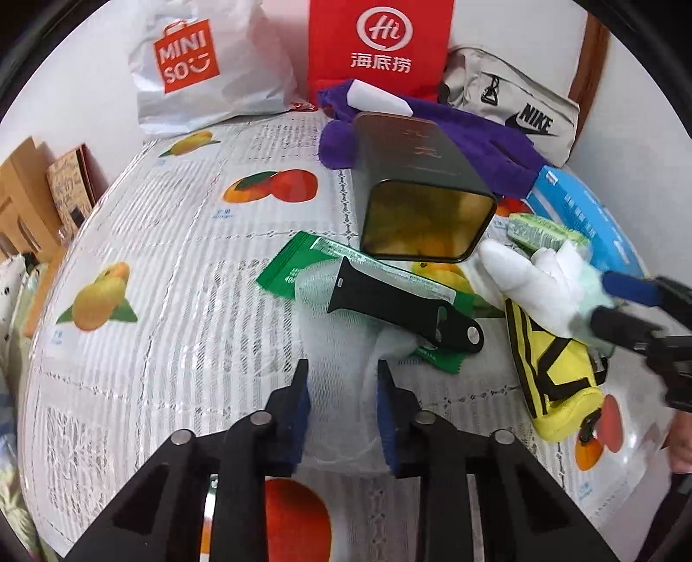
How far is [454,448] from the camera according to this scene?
0.062m

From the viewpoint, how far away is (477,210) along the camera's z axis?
0.138 meters

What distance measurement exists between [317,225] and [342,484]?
16.4 centimetres

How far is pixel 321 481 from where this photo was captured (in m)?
0.100

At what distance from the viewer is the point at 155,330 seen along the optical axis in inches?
5.19

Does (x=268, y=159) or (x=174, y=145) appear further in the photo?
(x=174, y=145)

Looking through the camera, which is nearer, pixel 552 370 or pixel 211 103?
pixel 552 370

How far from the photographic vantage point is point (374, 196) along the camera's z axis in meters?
0.132

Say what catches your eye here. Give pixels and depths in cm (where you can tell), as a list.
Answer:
- white mesh cloth [337, 342]
- green sachet [303, 264]: 16.2 cm
- black strap [402, 303]: 13.6 cm
- fruit-print cloth [164, 260]: 16.1 cm

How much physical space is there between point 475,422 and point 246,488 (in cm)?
11.9

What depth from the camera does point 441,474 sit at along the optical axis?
53 millimetres

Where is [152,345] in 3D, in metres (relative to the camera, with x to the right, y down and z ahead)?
(-0.111, 0.026, 0.127)

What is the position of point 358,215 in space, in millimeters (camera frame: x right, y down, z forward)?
(12, -60, 180)

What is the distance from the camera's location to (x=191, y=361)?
0.410ft

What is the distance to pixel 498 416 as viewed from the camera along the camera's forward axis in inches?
4.72

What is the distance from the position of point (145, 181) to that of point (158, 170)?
2.3 centimetres

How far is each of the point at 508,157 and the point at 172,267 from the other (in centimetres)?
46.6

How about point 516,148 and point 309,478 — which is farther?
point 516,148
